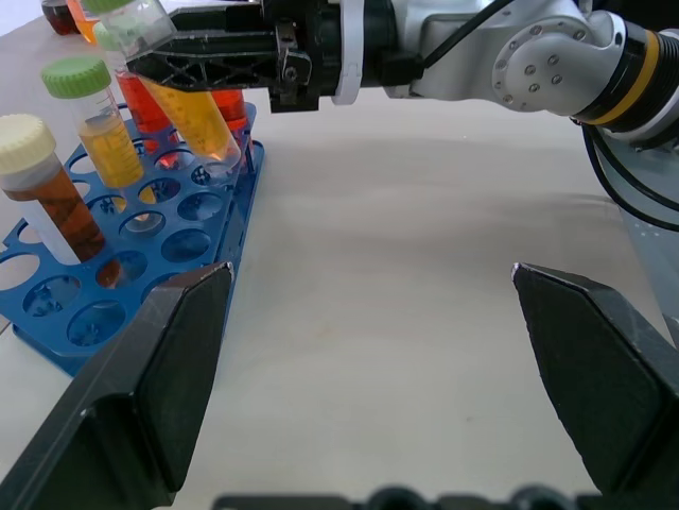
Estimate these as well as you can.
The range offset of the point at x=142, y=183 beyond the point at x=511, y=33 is 0.078 meters.
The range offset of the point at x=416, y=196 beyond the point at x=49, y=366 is 0.085 meters.
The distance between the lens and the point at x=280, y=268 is 0.283 meters.
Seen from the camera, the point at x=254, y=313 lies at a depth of 0.259 meters.
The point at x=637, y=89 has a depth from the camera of 0.224 meters.
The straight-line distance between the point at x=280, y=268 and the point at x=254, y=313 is 0.039 meters.
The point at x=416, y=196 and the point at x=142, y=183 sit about 0.199 meters from each other.
